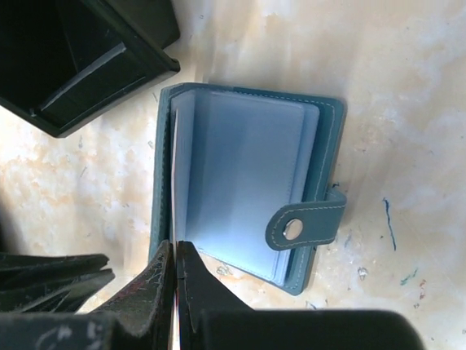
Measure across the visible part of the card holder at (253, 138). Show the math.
True size ≈ 9.0 cm
Edge pixels: (155, 178), (344, 199)
Apparent size = √((344 - 155)² + (199 - 178)²) = 190 px
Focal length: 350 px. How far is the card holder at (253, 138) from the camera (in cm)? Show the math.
Distance from the camera = focal length · true size / apparent size = 350 · 9.0 / 190 = 16.6 cm
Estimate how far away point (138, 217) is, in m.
0.26
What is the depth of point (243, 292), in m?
0.22
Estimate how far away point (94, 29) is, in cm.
24.6
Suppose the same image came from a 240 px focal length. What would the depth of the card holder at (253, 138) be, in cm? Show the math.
Distance from the camera = focal length · true size / apparent size = 240 · 9.0 / 190 = 11.4 cm
